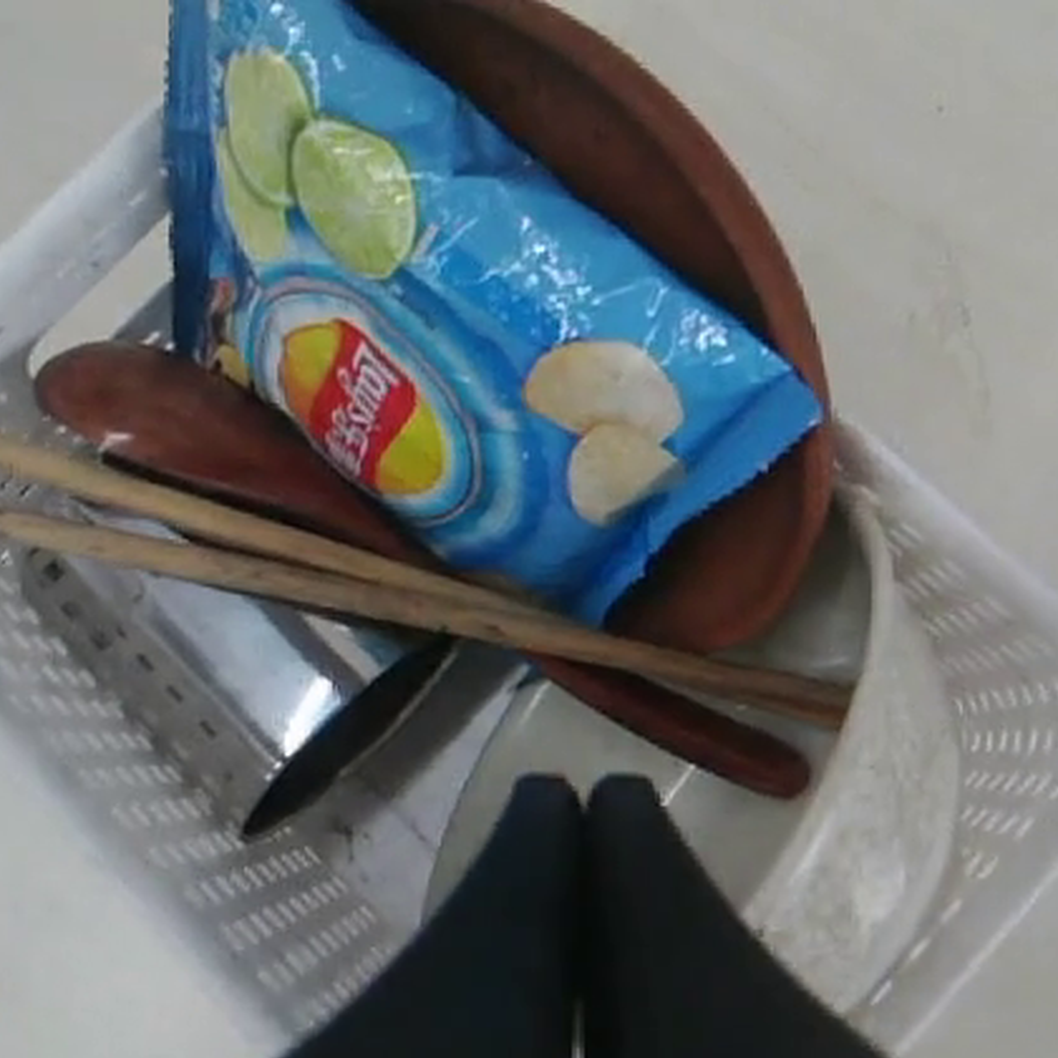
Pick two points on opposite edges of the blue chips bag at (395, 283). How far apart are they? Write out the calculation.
Actual size ≈ 12.9 cm
Opposite edges: (167, 99), (687, 518)
Apparent size = sqrt((687 - 167)^2 + (518 - 99)^2) = 668 px
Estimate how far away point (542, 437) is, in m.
0.227
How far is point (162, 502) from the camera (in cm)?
24.2
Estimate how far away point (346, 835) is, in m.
0.300
